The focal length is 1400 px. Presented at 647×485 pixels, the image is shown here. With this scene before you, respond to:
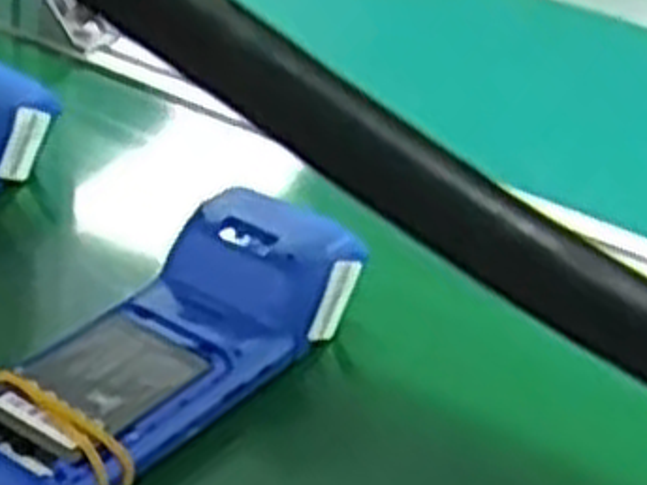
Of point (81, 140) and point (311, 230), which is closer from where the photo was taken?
point (311, 230)

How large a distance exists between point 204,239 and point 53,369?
0.340 ft

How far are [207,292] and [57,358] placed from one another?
0.080 metres

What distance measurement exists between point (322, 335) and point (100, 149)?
0.424 metres

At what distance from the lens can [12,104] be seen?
2.439ft

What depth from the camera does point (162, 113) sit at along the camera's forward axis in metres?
1.027

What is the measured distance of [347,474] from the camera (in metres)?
0.601

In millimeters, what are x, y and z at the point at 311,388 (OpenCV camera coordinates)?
(-6, 72, 688)

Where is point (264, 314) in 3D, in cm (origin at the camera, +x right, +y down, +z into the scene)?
(-2.7, 3.3, 64.0)

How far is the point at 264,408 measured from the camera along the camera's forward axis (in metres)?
0.670

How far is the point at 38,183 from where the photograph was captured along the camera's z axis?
0.783 m

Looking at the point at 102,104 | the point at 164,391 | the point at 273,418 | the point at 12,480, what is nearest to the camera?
the point at 12,480

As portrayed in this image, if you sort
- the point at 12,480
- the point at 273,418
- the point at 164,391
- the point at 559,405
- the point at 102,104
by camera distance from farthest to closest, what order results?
the point at 102,104 → the point at 559,405 → the point at 273,418 → the point at 164,391 → the point at 12,480

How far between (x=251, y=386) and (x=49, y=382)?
0.294ft

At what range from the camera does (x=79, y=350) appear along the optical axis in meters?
0.606

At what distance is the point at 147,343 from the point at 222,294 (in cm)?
5.8

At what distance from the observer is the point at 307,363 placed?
0.682 meters

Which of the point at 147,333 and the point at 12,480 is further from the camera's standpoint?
the point at 147,333

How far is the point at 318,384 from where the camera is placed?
0.691 meters

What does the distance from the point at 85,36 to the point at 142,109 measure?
0.105 meters

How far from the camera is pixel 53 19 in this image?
35.48 inches

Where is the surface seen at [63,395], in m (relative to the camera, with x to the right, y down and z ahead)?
(-0.110, 0.065, 0.587)
